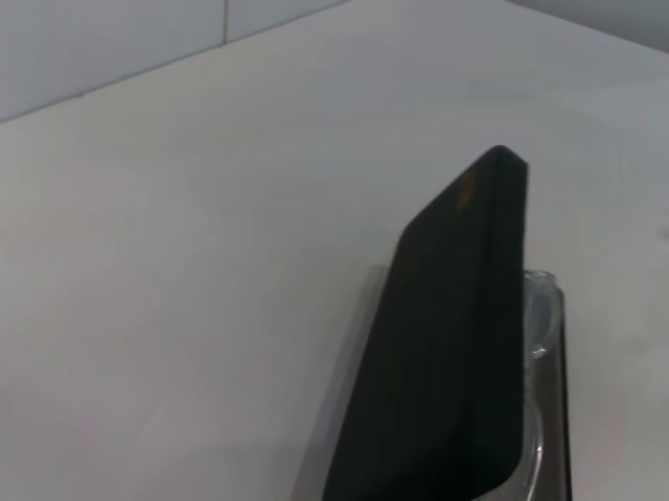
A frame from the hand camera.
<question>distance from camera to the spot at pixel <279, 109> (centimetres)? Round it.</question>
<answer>About 44cm.</answer>
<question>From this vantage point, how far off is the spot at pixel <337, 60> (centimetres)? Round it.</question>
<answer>It's roughly 52cm from the lens.</answer>
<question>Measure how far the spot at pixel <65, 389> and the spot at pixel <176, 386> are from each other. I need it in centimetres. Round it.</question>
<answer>About 4cm.</answer>
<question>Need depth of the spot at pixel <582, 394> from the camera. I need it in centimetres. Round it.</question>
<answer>Roughly 28cm.</answer>
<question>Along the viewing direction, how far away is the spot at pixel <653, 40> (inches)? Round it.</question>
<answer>Its depth is about 29in.</answer>
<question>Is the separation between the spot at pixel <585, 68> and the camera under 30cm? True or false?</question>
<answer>False</answer>
